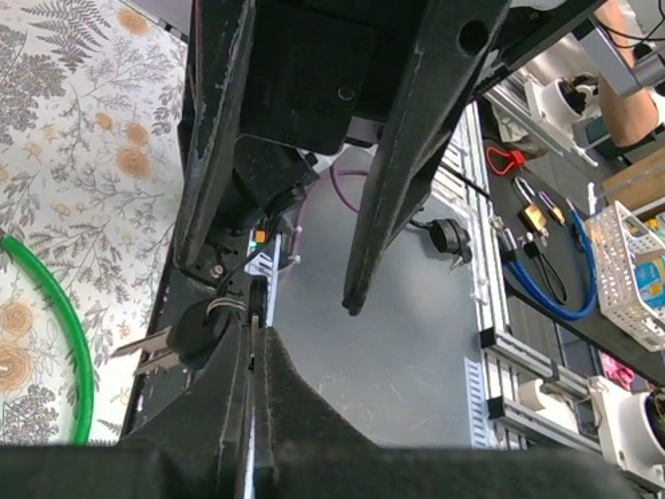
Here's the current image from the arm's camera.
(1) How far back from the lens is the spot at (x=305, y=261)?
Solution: 0.716 metres
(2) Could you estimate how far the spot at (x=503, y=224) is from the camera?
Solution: 1.139 metres
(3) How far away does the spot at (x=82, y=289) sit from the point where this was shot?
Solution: 0.499 metres
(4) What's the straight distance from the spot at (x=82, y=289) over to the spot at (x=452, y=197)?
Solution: 0.708 metres
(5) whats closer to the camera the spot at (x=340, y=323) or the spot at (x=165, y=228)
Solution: the spot at (x=165, y=228)
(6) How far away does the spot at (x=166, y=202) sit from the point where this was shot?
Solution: 0.609 metres
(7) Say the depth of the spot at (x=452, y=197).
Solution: 1.044 metres
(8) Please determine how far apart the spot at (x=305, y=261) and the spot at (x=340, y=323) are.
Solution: 0.087 metres
